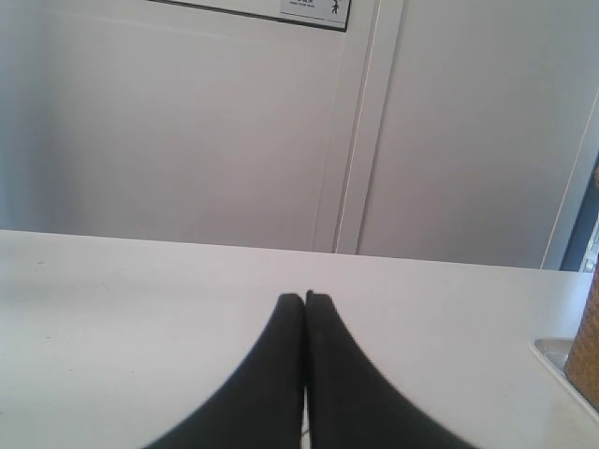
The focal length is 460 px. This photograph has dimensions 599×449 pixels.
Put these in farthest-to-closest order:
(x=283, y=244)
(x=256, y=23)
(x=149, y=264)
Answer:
(x=283, y=244) → (x=256, y=23) → (x=149, y=264)

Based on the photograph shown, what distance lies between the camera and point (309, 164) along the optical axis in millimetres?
1075

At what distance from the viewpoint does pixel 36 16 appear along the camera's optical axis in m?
0.918

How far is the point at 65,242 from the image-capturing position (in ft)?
2.230

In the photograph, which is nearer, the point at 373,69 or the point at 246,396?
the point at 246,396

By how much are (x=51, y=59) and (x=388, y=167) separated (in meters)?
0.763

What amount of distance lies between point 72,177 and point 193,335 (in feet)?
2.230

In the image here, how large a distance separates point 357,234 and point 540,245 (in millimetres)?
497

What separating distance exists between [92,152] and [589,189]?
1.196 m

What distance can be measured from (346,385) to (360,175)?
1037 mm

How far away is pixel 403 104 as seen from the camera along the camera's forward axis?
1.056 metres

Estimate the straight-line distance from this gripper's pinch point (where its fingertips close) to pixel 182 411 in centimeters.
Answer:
31.7

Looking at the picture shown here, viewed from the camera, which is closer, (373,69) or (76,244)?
(76,244)

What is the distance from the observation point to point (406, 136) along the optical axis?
1.081m

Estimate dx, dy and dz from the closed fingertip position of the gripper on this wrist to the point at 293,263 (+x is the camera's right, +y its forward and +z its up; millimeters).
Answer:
(-9, 600, -62)

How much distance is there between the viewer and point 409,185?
1124mm

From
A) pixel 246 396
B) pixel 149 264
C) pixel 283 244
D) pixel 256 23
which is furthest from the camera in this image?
pixel 283 244

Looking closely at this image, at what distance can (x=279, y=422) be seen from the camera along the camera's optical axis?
0.213ft

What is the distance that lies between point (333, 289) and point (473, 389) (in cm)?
22.9

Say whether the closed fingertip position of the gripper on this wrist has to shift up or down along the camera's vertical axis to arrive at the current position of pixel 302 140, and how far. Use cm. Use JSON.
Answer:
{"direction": "up", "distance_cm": 17.6}

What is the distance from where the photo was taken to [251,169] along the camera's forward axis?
1064 mm

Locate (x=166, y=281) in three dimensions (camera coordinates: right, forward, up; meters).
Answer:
(-0.172, 0.605, -0.101)

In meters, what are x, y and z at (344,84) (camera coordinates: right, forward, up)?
(0.105, 1.027, 0.265)

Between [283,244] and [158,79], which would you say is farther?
[283,244]

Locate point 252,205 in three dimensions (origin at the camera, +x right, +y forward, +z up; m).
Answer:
(-0.108, 1.092, -0.004)

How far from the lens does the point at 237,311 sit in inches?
21.75

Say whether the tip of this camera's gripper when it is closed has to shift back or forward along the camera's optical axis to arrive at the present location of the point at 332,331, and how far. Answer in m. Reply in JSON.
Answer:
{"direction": "back", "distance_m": 0.026}
